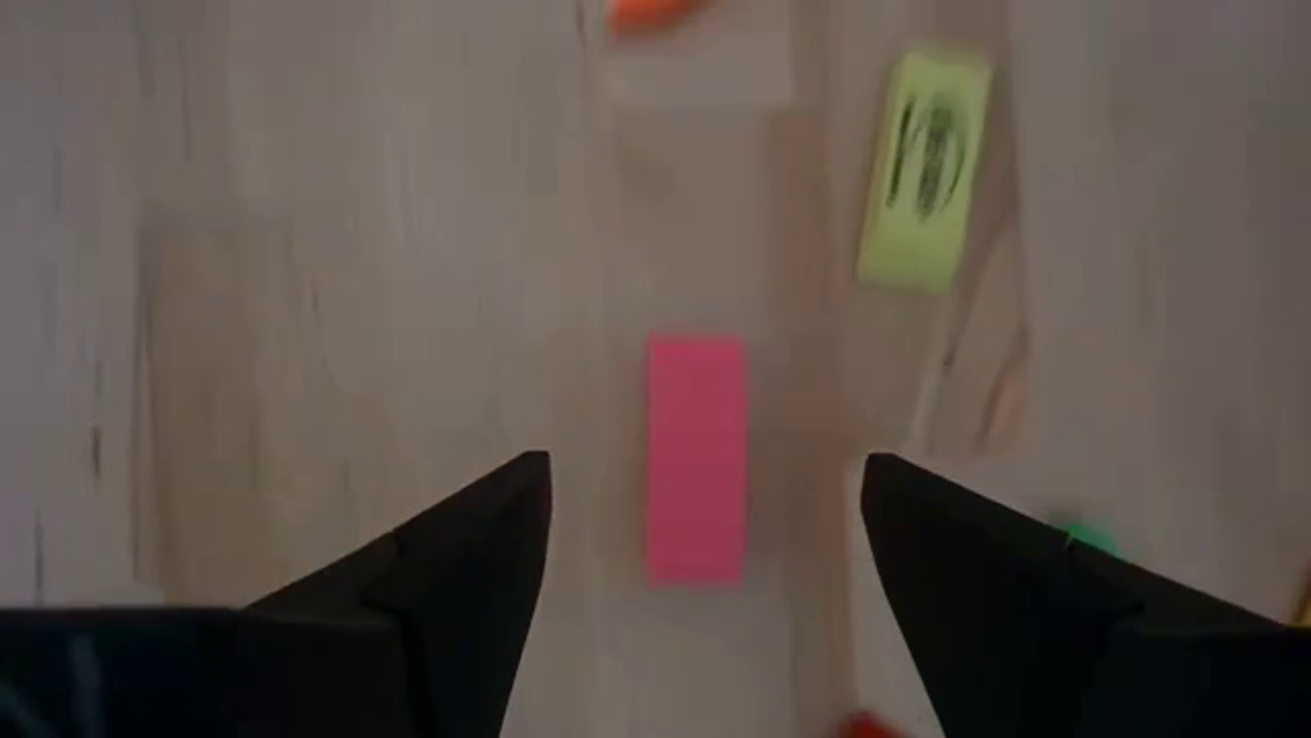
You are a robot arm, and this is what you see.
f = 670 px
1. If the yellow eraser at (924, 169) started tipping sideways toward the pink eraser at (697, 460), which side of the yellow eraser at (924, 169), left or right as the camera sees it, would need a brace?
Left
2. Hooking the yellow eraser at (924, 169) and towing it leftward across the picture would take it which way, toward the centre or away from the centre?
Toward the centre
